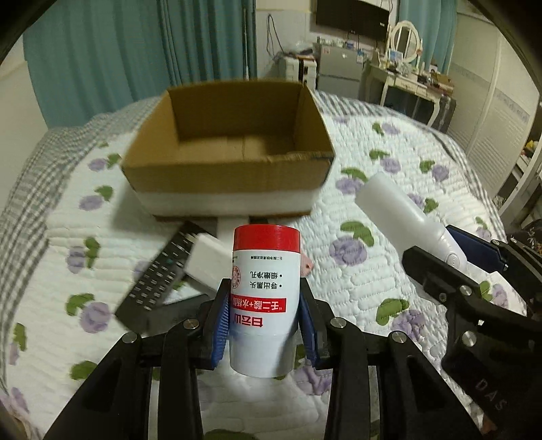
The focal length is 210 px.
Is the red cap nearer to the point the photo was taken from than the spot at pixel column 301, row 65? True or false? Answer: True
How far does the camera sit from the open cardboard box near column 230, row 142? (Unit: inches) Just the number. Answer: 13.2
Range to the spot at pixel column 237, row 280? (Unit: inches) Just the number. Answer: 3.9
